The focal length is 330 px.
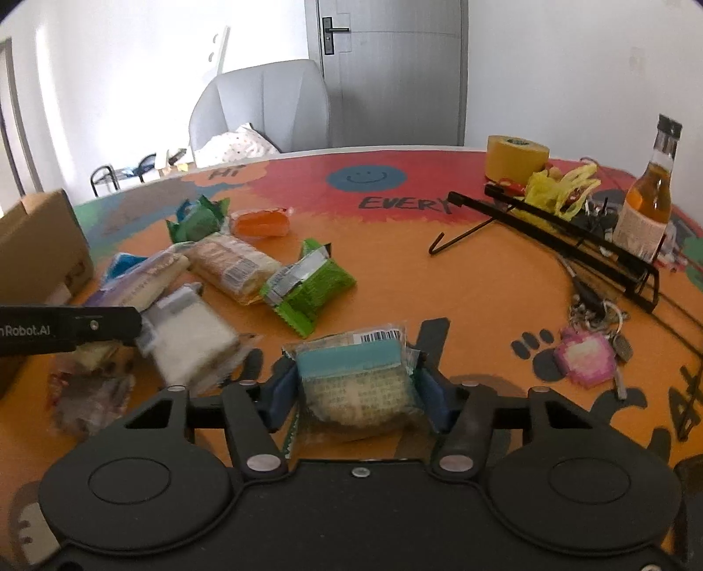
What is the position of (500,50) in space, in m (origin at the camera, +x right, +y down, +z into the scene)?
(0.601, -1.034, 1.037)

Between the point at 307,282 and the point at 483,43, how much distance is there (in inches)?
66.48

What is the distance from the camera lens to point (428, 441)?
5.53 inches

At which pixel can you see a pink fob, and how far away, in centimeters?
(584, 354), 16.5 centimeters

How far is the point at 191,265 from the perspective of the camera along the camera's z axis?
0.785ft

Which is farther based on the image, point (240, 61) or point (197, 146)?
point (240, 61)

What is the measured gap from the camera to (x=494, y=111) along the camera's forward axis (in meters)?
1.266

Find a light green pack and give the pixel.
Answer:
(308, 286)

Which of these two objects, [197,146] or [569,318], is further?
[197,146]

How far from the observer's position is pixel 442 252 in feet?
0.842

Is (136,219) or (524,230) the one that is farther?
(136,219)

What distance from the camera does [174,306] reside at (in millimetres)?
183

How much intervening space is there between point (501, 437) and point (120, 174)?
267.6cm

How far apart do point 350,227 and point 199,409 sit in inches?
9.13

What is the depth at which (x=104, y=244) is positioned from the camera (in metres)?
0.317

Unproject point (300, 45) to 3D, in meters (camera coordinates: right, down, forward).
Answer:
(-0.336, -1.359, 1.431)

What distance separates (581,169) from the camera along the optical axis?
24.7cm

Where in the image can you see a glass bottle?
(650, 207)

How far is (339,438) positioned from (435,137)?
1993mm

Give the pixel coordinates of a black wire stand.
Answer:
[571, 242]

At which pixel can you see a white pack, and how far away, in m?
(189,347), 0.165 m

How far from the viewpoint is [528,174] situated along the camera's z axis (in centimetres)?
33.2

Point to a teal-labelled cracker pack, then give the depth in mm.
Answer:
(352,356), 131 mm
